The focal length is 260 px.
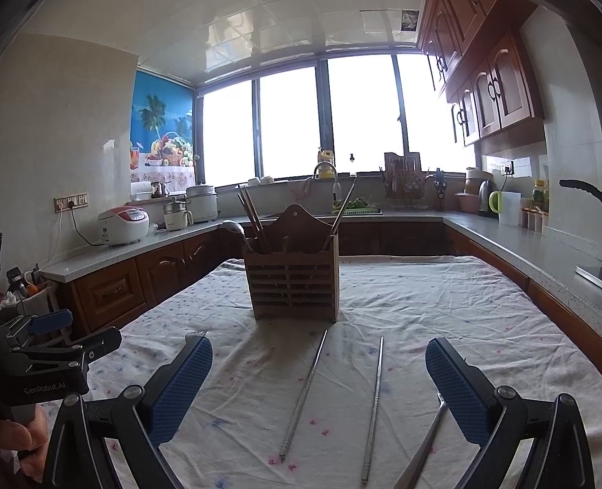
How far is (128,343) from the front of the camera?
1.115 feet

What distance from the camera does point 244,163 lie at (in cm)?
236.4

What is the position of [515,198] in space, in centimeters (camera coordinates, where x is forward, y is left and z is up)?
(85.5, -96.6, 23.3)

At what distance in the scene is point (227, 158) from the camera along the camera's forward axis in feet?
7.870

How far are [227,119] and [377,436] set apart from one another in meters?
2.707

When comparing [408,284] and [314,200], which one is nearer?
[408,284]

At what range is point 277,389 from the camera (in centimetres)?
25.0

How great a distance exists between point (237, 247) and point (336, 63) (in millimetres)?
1837

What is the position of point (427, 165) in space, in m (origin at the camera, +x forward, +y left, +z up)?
(1.857, -1.022, 0.668)

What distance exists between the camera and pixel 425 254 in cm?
132.1

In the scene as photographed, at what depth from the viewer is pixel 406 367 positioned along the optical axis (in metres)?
0.259

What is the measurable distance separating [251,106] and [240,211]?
1054mm

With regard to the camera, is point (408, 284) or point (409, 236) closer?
point (408, 284)

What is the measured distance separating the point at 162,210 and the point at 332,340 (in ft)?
6.283

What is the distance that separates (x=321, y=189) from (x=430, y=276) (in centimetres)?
150.1

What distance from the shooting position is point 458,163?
1758 millimetres

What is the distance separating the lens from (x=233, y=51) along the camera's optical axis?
68.72 inches

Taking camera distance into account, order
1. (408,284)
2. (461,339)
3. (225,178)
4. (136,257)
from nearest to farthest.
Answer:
1. (461,339)
2. (408,284)
3. (136,257)
4. (225,178)

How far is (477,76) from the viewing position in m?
0.936

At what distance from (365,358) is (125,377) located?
1.076 ft

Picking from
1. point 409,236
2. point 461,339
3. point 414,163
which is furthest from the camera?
point 414,163

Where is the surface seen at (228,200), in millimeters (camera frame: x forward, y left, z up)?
(2275, 664, 409)

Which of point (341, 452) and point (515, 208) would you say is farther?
point (515, 208)
